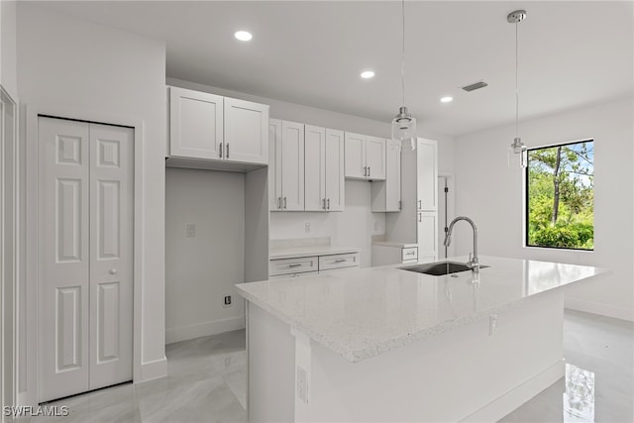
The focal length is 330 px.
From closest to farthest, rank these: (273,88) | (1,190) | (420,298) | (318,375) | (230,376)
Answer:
(318,375)
(420,298)
(1,190)
(230,376)
(273,88)

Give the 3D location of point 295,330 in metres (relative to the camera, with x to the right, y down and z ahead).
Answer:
(-0.09, 0.50, 1.38)

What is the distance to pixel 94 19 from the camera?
2.40m

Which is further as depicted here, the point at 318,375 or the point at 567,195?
the point at 567,195

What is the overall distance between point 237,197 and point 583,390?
138 inches

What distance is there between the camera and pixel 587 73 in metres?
3.35

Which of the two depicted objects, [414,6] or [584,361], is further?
[584,361]

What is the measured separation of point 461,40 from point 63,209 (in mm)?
3275

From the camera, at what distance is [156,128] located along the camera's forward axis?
2662mm

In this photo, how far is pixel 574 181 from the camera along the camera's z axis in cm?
465

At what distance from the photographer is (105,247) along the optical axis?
2488 mm

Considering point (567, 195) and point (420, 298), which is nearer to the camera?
point (420, 298)

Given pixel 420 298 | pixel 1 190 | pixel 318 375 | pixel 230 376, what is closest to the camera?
pixel 318 375

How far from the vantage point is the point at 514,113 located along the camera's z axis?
4.66m

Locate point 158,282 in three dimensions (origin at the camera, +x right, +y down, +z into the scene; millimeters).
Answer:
(-1266, 572, 2654)

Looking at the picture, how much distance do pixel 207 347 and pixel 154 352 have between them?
28.3 inches

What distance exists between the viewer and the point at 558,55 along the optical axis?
2.96 m

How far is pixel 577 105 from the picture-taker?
14.2 ft

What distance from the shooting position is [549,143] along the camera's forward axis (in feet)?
15.7

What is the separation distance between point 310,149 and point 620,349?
145 inches

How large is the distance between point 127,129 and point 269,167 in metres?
1.32

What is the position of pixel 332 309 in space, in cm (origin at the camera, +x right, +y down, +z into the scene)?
(7, 44, 148)

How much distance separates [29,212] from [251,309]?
1.65 m
